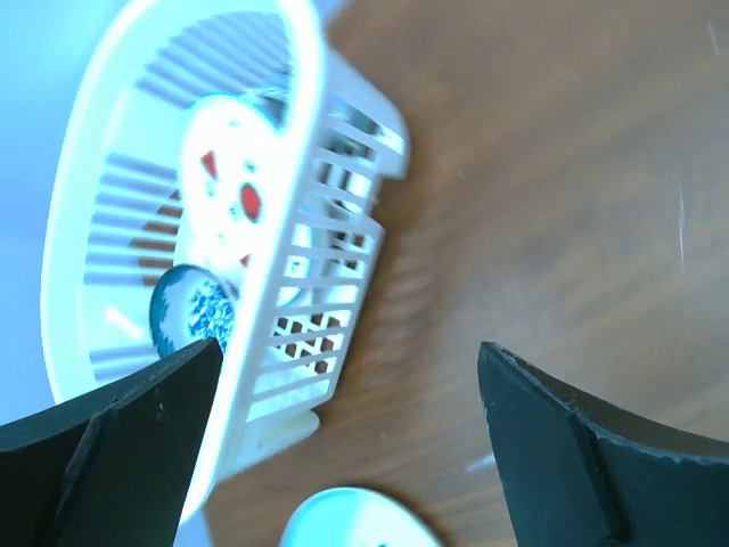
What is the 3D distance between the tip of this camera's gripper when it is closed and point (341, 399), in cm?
29.4

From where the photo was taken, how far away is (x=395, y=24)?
41.2cm

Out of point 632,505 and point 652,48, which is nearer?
point 632,505

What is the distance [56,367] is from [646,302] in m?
0.514

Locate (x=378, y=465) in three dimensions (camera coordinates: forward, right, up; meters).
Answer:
(0.398, 0.006, -0.169)

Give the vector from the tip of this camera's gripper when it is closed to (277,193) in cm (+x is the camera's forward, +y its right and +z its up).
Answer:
(11.3, -4.7, 7.4)

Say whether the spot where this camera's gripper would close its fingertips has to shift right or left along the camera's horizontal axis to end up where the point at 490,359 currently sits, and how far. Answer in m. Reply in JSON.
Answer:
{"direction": "right", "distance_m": 0.044}

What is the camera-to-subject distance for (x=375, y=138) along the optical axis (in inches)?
13.71

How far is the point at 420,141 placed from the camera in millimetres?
391

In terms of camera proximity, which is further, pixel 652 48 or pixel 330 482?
pixel 330 482

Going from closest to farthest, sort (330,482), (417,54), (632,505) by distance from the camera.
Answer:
(632,505)
(417,54)
(330,482)

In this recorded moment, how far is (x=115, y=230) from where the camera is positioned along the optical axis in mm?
503

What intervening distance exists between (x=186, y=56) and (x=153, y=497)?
0.442 meters

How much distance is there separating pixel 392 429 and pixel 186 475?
0.293 metres

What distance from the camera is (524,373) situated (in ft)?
0.364

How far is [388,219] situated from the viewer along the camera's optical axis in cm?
40.6

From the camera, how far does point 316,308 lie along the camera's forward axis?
33.8 centimetres

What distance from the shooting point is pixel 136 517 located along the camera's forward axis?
94mm

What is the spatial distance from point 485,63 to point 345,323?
24.5cm

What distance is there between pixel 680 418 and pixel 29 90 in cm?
59.8

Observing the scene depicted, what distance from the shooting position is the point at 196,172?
46.2cm

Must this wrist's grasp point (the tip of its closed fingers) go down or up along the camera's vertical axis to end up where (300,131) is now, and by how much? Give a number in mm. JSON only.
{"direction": "up", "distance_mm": 109}

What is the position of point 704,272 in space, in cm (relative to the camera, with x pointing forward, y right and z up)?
(27.1, 20.6, 0.3)

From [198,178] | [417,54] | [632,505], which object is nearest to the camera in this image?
[632,505]

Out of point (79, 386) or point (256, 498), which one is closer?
point (79, 386)

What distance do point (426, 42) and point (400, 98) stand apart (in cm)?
5.2

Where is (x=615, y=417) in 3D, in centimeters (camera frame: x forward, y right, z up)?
(8.4, 4.6, -2.7)
